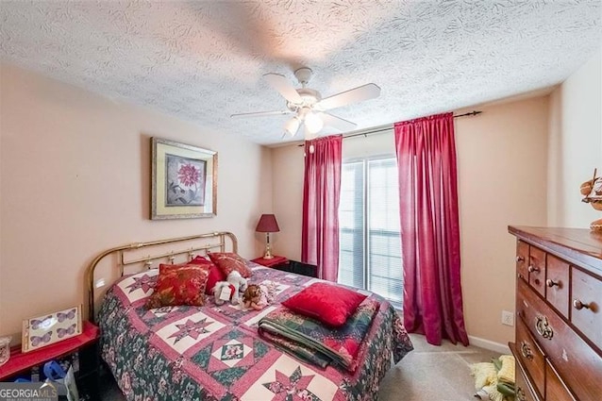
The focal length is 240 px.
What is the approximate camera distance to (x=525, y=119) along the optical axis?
2209 millimetres

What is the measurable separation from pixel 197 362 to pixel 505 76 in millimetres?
2859

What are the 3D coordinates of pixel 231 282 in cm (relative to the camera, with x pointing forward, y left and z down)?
(223, 66, 78)

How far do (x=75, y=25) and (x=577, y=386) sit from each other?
2637mm

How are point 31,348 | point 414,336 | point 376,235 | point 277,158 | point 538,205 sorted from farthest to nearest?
1. point 277,158
2. point 376,235
3. point 414,336
4. point 538,205
5. point 31,348

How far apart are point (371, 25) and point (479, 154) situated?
6.23 ft

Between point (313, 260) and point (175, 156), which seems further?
point (313, 260)

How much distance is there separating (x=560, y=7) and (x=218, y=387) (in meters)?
2.48

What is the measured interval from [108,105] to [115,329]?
6.32 ft

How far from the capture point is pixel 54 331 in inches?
66.6

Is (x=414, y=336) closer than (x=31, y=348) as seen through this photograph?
No

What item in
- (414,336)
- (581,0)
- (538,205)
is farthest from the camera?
(414,336)

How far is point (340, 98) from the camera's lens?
1.56m

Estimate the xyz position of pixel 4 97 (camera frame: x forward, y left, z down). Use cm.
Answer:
(165, 208, -72)

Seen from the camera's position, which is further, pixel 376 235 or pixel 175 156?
pixel 376 235

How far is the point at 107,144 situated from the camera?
7.09 ft

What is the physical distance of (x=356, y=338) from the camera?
1.45 metres

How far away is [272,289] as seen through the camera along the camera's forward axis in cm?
229

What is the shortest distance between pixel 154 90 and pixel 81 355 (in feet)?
7.25

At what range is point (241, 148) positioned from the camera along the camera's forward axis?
345 cm

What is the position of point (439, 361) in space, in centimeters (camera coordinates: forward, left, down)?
(221, -130, 152)

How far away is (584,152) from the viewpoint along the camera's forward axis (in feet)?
5.31

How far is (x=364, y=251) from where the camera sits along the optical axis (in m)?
3.18
